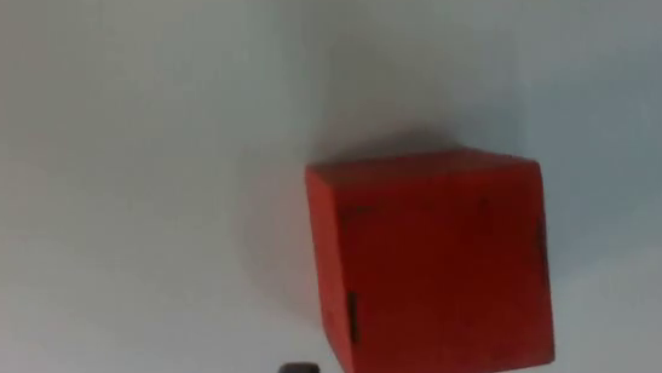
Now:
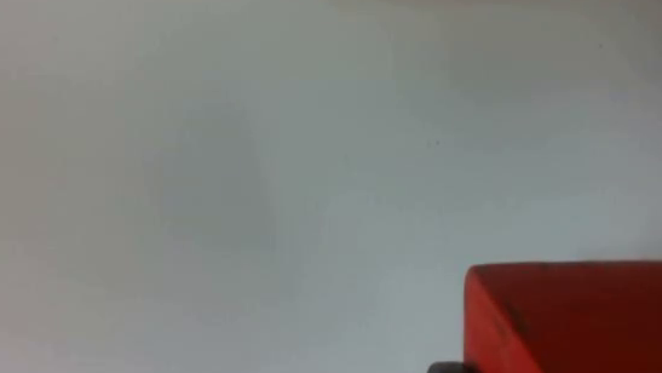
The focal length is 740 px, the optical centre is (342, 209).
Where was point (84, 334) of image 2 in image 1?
[20, 252]
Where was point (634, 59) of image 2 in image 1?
out of view
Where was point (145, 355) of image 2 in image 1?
[111, 275]
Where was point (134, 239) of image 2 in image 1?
[75, 115]
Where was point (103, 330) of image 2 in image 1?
[47, 244]
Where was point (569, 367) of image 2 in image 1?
on the gripper
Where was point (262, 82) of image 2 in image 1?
out of view
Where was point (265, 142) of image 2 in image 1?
out of view
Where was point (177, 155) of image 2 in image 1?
out of view
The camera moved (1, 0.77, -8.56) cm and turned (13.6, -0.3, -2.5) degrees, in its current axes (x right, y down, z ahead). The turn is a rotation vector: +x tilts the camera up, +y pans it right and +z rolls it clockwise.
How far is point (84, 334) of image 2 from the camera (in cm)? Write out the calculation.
Match in image 1: (20, 252)
Lens distortion: small
With the camera's turn undone = (20, 252) rotated by (-13.6, 0.3, 2.5) degrees = (6, 419)
Disparity in y = 419 - 334 = 85 px
Pixels from centre = 419 - 209 = 210 px
Depth = (focal length × move down - pixels from centre × move ahead) / disparity = (740 × 0.77 - 210 × (-8.56)) / 85 = (569.8 - (-1797.6)) / 85 = 2367.4 / 85 = 27.9 cm
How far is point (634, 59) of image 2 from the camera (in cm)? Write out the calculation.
Match in image 1: out of view, so can't triangulate
Depth ≈ 32.1 cm
